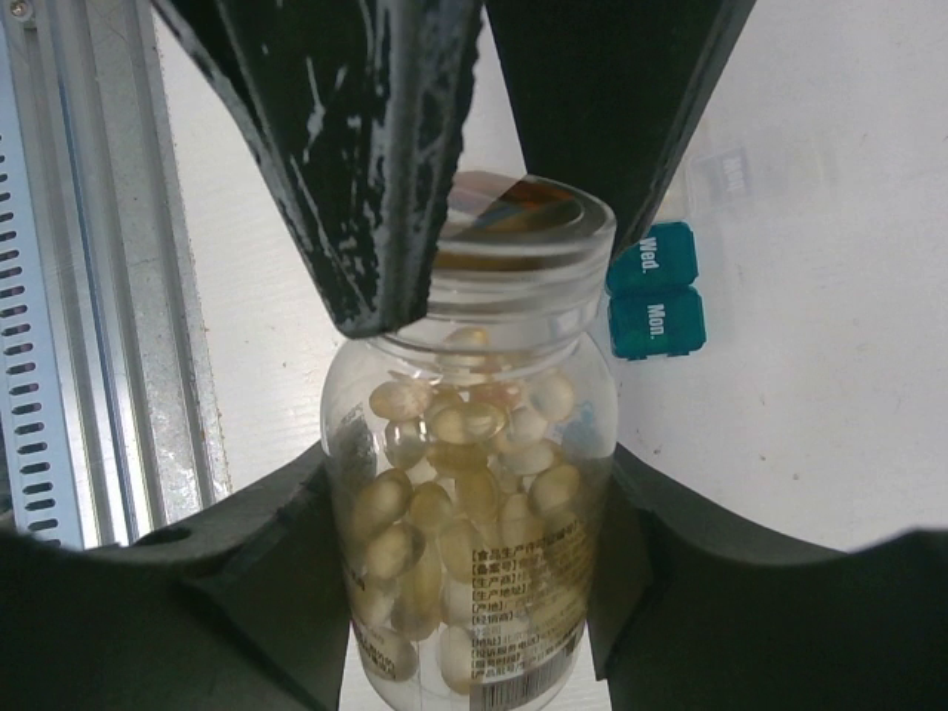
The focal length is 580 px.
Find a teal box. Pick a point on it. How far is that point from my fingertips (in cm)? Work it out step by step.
Where the fingertips would meet: pixel (470, 428), depth ≈ 14.9 cm
Teal box: pixel (662, 322), depth ≈ 25.0 cm
Ahead = object depth − fingertip depth = 25.0 − 14.9 = 10.1 cm
Right of the fingertips ≈ 8.2 cm
Down from the fingertips ≈ -3.4 cm
Straight-line distance = √(ahead² + right² + down²) = √(10.1² + 8.2² + (-3.4)²) = 13.4 cm
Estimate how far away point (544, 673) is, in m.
0.106
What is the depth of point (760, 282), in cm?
26.7
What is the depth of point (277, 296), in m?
0.295
